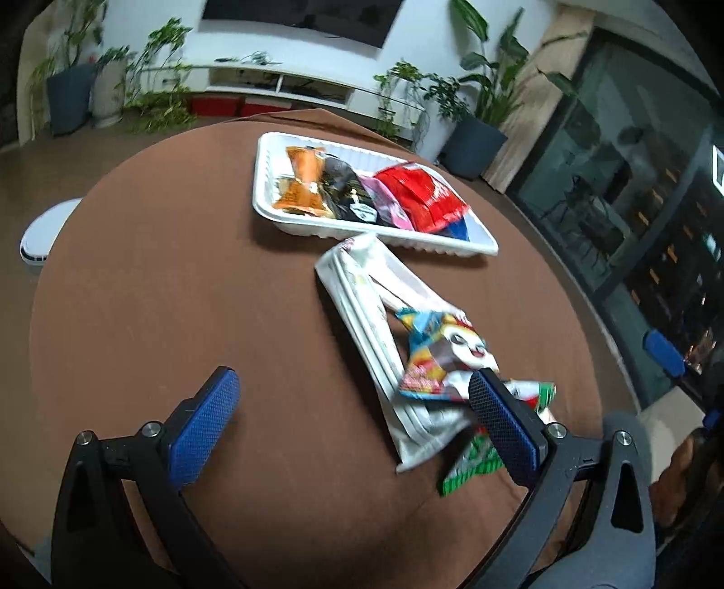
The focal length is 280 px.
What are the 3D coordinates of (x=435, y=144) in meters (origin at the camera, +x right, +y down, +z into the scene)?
(0.707, -1.245, 2.074)

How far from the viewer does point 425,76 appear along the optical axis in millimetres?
1744

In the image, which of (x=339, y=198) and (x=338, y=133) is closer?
(x=339, y=198)

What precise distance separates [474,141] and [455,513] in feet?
8.215

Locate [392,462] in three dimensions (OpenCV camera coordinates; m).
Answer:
(0.032, 0.140, 0.192)

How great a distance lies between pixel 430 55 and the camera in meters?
1.652

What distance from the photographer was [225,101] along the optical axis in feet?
5.093

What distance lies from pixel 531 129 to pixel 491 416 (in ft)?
9.888

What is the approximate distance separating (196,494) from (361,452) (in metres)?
0.130

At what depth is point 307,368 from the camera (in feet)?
0.746

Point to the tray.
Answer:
(267,181)

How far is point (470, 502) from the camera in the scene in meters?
0.179

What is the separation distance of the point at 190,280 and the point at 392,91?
2.133 meters

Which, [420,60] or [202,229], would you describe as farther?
[420,60]

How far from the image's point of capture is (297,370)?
0.733ft

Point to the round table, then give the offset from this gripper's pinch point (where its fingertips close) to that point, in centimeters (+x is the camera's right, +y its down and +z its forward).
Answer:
(159, 295), offset (-18.2, -3.0, 8.5)

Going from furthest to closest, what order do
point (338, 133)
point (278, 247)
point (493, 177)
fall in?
1. point (493, 177)
2. point (338, 133)
3. point (278, 247)

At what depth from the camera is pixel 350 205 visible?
0.319 meters

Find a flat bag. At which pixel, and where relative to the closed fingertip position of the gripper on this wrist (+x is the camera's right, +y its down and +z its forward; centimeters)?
[362, 308], offset (0.8, -2.0, 9.2)

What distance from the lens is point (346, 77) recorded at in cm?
174.3
